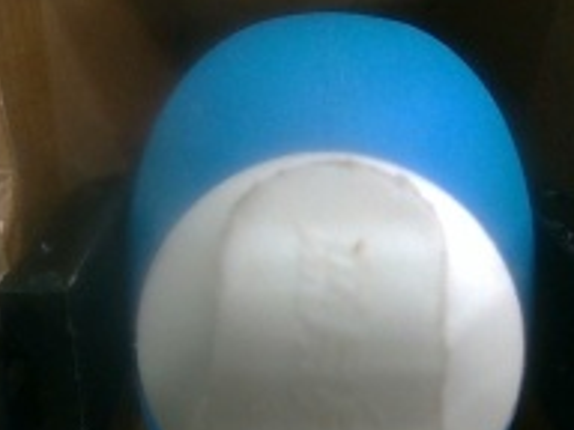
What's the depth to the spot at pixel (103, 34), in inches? Roughly 5.4 inches.
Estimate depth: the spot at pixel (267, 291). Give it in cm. Roughly 6.5 centimetres.
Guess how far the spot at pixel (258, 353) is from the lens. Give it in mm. About 66 millimetres from the camera.
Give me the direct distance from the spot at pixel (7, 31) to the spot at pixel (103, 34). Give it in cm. 4.7 centimetres
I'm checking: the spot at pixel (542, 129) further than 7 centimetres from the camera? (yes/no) Yes
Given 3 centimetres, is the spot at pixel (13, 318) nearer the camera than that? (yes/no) No
